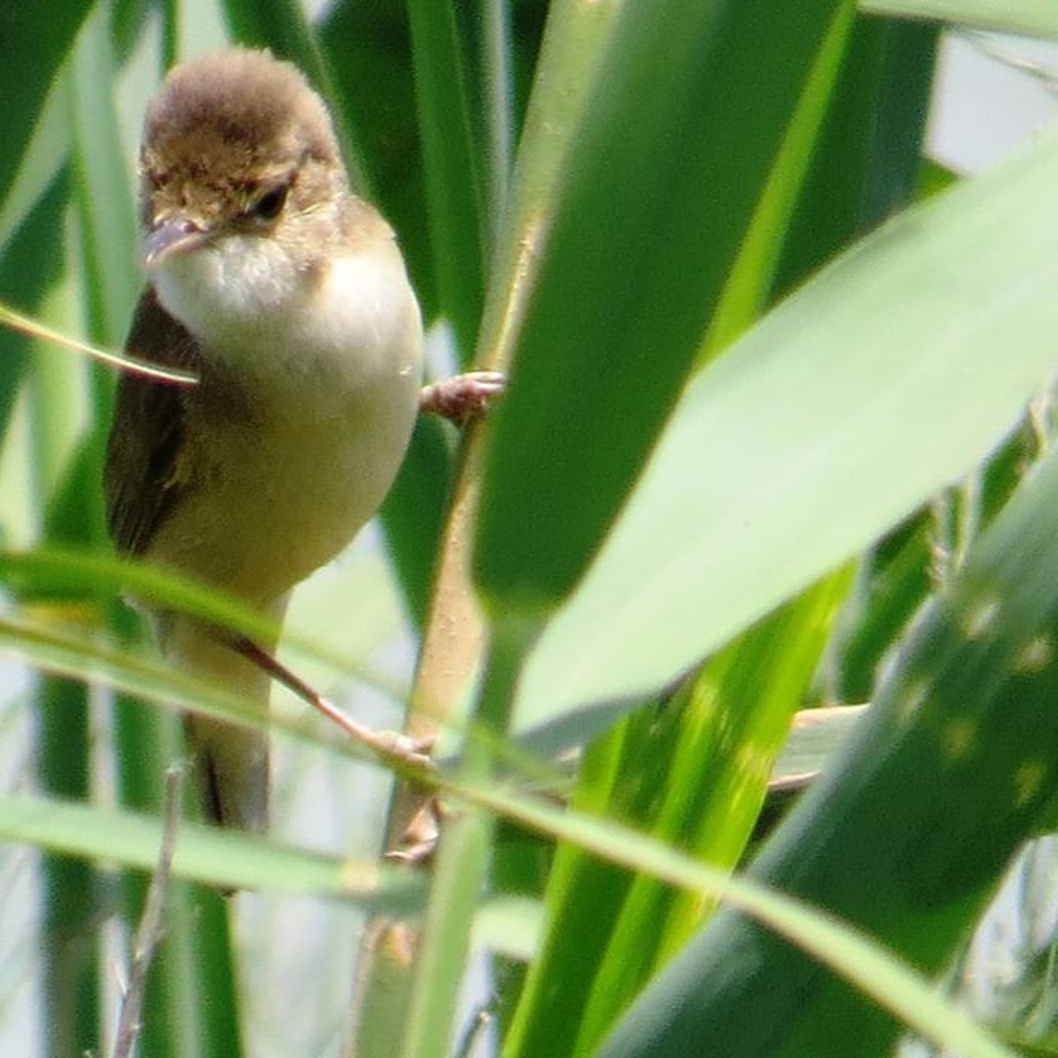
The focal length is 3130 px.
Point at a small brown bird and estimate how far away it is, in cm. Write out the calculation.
Pixel: (258, 369)
Endpoints: (239, 824), (270, 56)
Size in the image = sqrt((270 - 239)^2 + (824 - 56)^2) = 769 px
True size: about 10.8 cm
Distance = focal length * true size / size in the image = 3130 * 10.8 / 769 = 44.0 cm
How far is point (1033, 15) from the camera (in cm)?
31.6
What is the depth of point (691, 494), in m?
0.284
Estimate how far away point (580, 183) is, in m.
0.268
